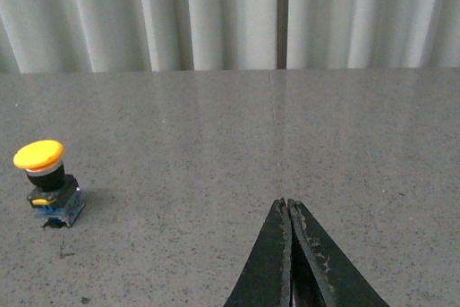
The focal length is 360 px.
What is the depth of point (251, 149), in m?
0.442
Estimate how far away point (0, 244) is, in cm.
31.5
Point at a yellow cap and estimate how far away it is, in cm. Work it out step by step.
Location: (39, 155)
Endpoints: (14, 159), (62, 151)
Span in the image = √((62 - 14)² + (159 - 151)²) = 49 px
Physical span ≈ 3.8 cm
Depth = focal length × physical span / span in the image = 360 × 3.8 / 49 = 27.9 cm
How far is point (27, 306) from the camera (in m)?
0.265
